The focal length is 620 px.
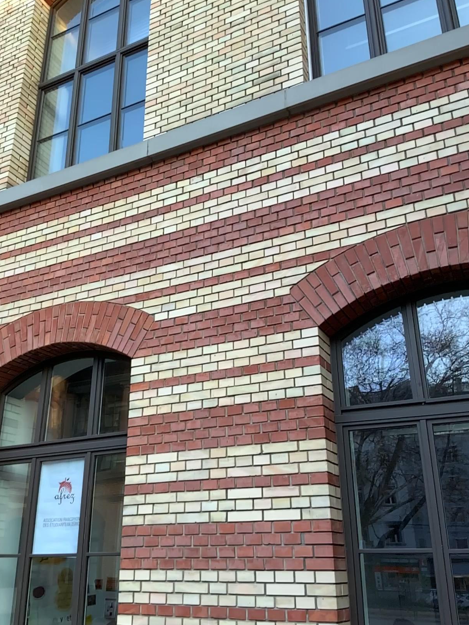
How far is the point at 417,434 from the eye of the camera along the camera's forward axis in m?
3.93

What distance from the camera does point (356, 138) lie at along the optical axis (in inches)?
182

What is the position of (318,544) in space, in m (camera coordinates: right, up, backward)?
(0.51, -1.40, -3.72)

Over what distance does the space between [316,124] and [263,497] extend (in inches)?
112

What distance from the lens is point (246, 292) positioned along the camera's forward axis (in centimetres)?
459

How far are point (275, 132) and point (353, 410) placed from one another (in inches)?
91.3

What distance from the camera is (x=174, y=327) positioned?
15.7 ft

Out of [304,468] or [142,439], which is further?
[142,439]

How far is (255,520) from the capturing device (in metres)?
3.97

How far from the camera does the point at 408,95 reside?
4527mm

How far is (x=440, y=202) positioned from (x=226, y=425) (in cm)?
210

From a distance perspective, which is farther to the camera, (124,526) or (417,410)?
(124,526)

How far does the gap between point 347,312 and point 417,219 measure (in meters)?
0.78

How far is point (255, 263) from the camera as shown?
464 centimetres

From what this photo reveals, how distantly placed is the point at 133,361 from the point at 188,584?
1717mm

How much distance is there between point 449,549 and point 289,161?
2946mm

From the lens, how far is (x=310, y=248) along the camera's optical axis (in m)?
4.48

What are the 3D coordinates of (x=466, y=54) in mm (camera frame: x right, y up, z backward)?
(1634, 1816, -4385)

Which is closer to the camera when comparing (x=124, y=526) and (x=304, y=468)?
(x=304, y=468)

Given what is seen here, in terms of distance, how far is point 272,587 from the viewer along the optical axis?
3.75 meters

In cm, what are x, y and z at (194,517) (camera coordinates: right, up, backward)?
(-27, -140, -417)
